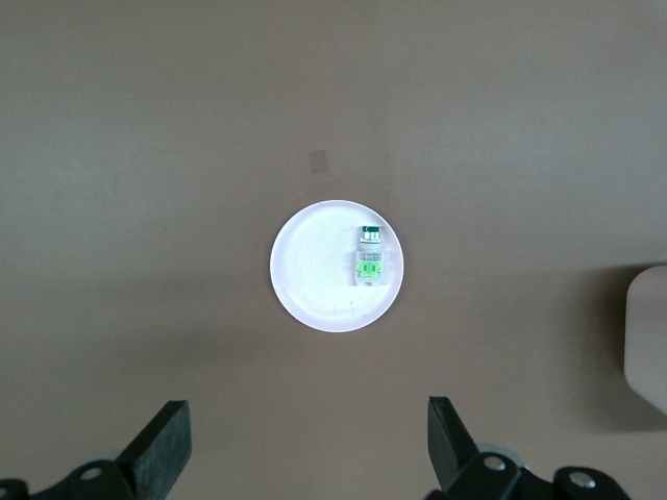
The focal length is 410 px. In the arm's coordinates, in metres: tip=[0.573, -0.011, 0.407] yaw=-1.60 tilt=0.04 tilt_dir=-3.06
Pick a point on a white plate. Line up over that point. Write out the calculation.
White plate: at (314, 254)
Where the gripper would land: (328, 262)
Gap right in the picture ≈ -0.020 m
Gap up in the picture ≈ 0.012 m
Picture right, in the arm's axes = (cos(yaw), sin(yaw)) = (cos(-1.60), sin(-1.60)) = (-0.029, -1.000)
Picture up, in the arm's axes = (-sin(yaw), cos(yaw)) = (1.000, -0.029)
Move = gap right × picture right + gap up × picture up = -0.020 × (-0.029, -1.000) + 0.012 × (1.000, -0.029) = (0.013, 0.020) m
Target = tip + move = (0.573, -0.011) + (0.013, 0.020) = (0.586, 0.009) m
Length of the move = √(0.013² + 0.020²) = 0.024 m
Already lined up (within 0.02 m)? 0.024 ≥ 0.02, so no
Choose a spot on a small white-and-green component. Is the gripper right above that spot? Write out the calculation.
Small white-and-green component: at (369, 255)
Where the gripper would land: (328, 262)
Gap right in the picture ≈ 0.056 m
Gap up in the picture ≈ 0.012 m
Picture right, in the arm's axes = (cos(yaw), sin(yaw)) = (cos(-1.60), sin(-1.60)) = (-0.029, -1.000)
Picture up, in the arm's axes = (-sin(yaw), cos(yaw)) = (1.000, -0.029)
Move = gap right × picture right + gap up × picture up = 0.056 × (-0.029, -1.000) + 0.012 × (1.000, -0.029) = (0.010, -0.056) m
Target = tip + move = (0.573, -0.011) + (0.010, -0.056) = (0.583, -0.067) m
Length of the move = √(0.010² + (-0.056)²) = 0.057 m
Lined up (within 0.02 m)? 0.057 ≥ 0.02, so no
